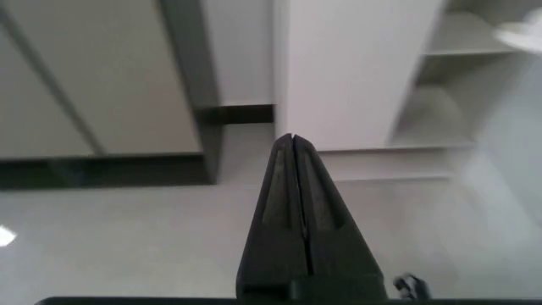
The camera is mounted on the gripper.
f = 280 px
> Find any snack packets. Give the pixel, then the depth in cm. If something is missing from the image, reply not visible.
not visible
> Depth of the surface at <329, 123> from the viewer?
52.7 cm
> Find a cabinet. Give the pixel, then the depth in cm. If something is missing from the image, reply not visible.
<338, 69>, 44.0 cm
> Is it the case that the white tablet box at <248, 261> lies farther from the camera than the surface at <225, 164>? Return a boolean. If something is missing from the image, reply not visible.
not visible
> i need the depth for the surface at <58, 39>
39.8 cm
